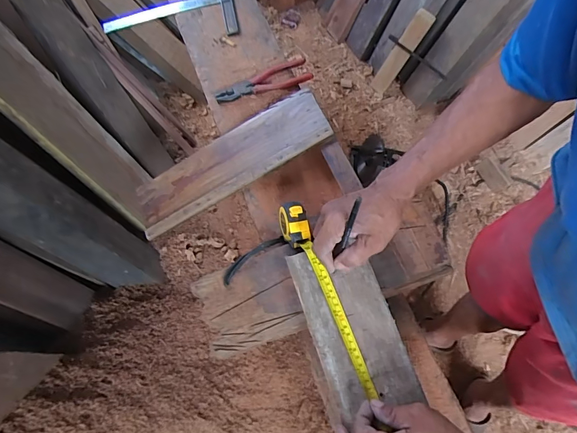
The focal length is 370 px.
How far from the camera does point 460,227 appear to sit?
1.231m

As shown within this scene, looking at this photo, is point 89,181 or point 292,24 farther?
point 292,24

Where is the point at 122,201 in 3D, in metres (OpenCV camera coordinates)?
(-0.422, -0.039, 0.939)

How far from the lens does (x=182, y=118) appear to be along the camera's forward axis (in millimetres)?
1258

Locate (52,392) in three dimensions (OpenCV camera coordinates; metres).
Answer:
(-0.423, 0.315, 0.662)

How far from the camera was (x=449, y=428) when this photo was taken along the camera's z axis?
1.274 feet

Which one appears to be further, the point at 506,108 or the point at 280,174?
the point at 280,174

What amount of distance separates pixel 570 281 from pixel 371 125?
1.029 meters

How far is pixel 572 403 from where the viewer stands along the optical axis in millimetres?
557

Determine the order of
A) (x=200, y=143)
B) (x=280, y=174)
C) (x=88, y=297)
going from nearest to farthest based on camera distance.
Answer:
(x=280, y=174) → (x=88, y=297) → (x=200, y=143)

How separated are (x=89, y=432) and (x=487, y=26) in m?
1.405

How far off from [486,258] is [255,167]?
47.9 centimetres

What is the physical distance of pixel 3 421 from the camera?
604 mm

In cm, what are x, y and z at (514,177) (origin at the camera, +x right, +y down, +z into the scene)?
(78.2, -13.5, 128.1)

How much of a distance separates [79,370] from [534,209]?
852mm

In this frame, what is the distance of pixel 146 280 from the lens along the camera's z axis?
0.891 metres

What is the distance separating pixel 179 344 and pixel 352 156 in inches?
33.43

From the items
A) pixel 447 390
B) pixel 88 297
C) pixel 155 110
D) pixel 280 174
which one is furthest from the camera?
pixel 155 110

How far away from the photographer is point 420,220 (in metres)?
0.589

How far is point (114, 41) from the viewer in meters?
1.105

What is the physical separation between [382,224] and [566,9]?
252 millimetres

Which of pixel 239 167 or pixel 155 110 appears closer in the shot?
pixel 239 167

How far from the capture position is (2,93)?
2.328 feet
